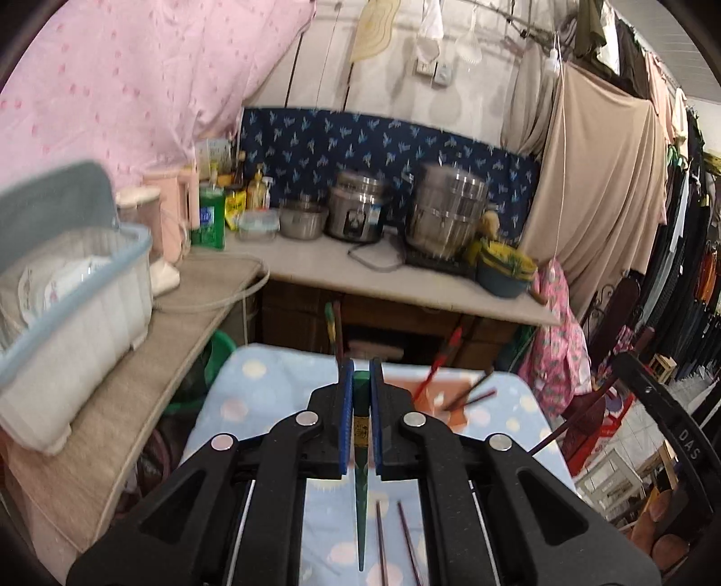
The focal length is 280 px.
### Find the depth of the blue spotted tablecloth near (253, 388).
45.1 cm.

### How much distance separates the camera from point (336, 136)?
108.5 cm.

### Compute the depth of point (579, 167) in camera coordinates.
90.5 cm.

